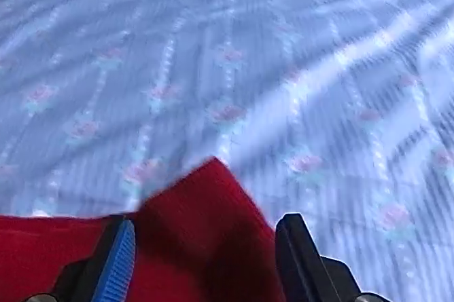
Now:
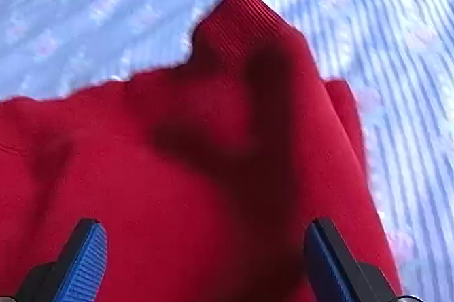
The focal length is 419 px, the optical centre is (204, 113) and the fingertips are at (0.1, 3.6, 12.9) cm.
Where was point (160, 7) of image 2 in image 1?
[102, 116]
